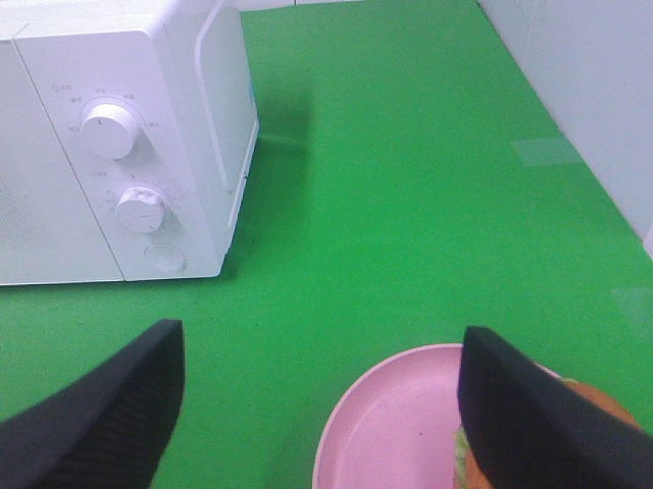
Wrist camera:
In the comparison between the point at (76, 105) and the pale wall at (583, 91), the closer to the camera is the point at (76, 105).
The range from the camera to the pink plate at (393, 429) is 37 cm.
The camera depth at the point at (642, 389) is 39 cm.
From the lens, the point at (56, 71) is about 35 cm away.
The estimated depth of the point at (109, 153) from the camera is 38 cm.
Relative to the camera, the point at (453, 428) sits at a depth of 37 cm.
